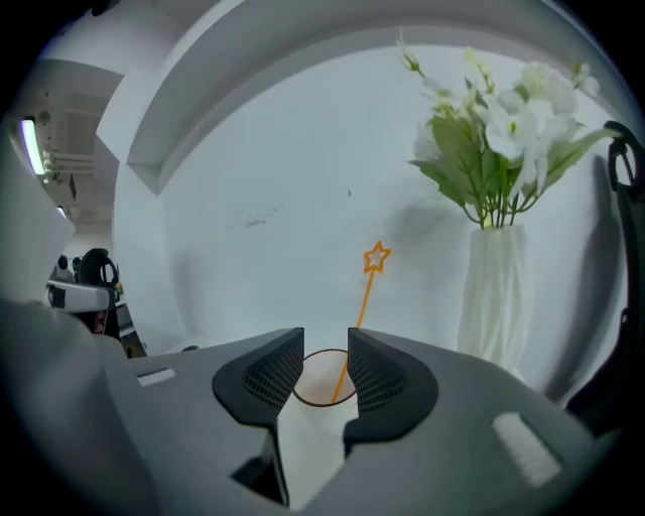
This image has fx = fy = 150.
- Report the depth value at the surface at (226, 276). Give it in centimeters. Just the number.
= 31.5
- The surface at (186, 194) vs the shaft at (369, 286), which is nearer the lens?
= shaft at (369, 286)
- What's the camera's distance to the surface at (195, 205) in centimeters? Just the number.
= 32.7
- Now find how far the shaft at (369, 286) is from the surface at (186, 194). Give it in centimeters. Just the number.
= 53.3
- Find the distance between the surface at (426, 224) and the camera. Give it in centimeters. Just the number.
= 17.9
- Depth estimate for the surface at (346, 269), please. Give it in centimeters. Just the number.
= 22.4
